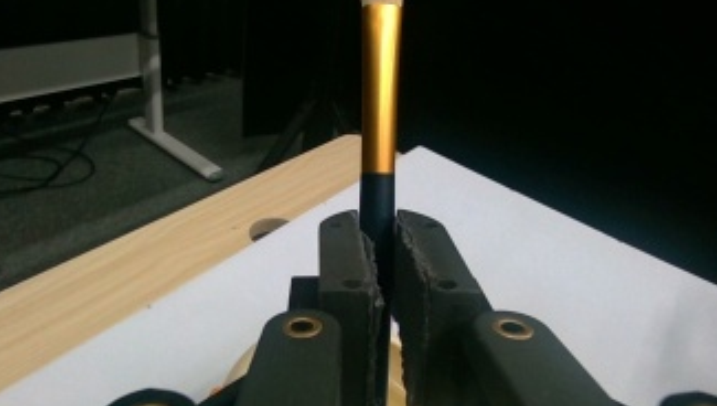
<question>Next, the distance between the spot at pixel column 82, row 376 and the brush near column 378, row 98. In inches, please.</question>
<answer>11.0 in</answer>
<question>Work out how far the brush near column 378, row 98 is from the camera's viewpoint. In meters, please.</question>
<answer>0.093 m</answer>
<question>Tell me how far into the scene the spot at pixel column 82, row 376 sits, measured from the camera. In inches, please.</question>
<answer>10.9 in</answer>
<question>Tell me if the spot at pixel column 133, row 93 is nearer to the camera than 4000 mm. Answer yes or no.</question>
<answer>yes</answer>
